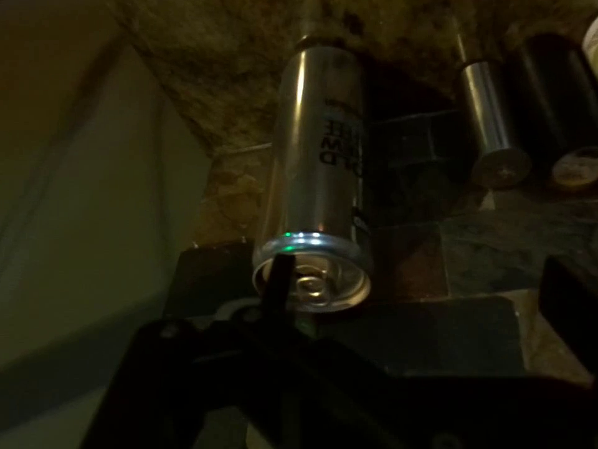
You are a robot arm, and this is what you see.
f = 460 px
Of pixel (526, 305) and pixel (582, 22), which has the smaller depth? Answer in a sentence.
Pixel (526, 305) sits closer.
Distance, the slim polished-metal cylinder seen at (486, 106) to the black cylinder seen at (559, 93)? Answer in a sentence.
It comes to 38 mm.
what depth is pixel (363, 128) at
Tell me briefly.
255 mm.
